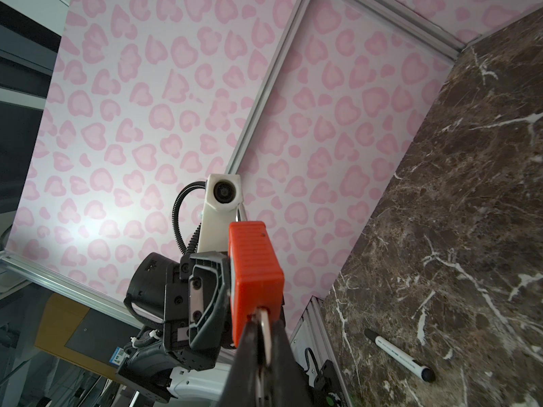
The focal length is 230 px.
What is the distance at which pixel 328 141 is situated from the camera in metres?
0.652

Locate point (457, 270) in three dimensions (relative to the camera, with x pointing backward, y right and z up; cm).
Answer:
(-34.0, 26.8, -9.1)

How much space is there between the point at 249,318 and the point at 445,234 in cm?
40.7

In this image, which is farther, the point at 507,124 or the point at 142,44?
the point at 142,44

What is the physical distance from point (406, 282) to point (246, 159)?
0.466 metres

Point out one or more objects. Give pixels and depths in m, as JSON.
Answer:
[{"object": "key", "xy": [264, 334], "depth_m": 0.081}]

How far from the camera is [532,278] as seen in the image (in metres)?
0.260

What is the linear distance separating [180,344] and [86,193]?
2.260ft

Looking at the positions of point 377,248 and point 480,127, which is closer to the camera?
point 480,127

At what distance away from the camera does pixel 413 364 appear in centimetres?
32.3

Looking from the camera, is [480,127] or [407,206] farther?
[407,206]

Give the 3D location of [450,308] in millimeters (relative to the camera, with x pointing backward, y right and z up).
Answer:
(-326, 248, -136)

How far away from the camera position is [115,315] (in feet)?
2.264

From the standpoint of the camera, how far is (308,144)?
2.142 feet

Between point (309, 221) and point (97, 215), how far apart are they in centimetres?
64.0

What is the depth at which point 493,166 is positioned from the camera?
357mm

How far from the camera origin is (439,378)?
11.85 inches

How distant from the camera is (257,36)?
23.45 inches
